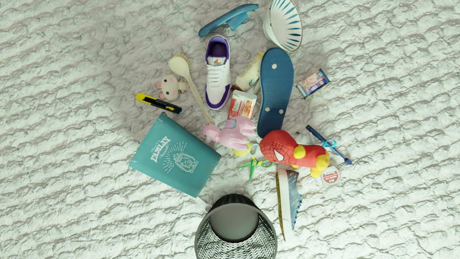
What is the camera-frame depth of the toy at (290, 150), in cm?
103.1
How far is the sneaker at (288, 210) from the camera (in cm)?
105.5
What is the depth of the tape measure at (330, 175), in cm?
107.5
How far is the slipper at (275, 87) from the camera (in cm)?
106.4
